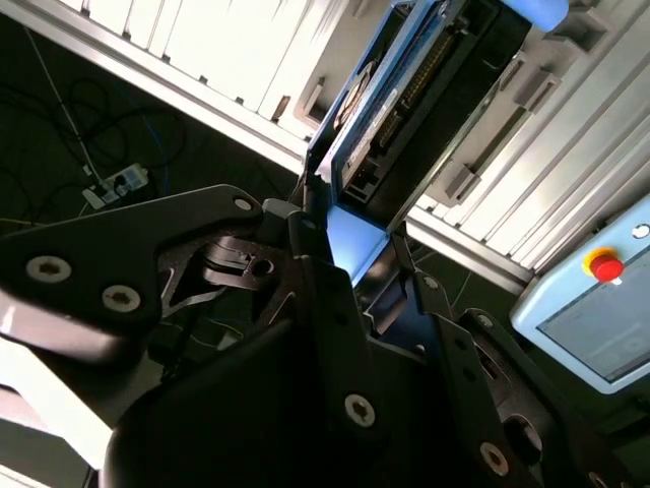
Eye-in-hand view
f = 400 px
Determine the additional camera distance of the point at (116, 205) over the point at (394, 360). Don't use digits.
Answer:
One hundred twenty-eight centimetres.
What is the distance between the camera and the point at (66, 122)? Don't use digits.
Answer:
One hundred twenty-six centimetres.
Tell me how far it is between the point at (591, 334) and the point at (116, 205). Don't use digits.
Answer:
One hundred thirty-eight centimetres.
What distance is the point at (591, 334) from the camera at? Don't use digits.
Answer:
Fifty centimetres.
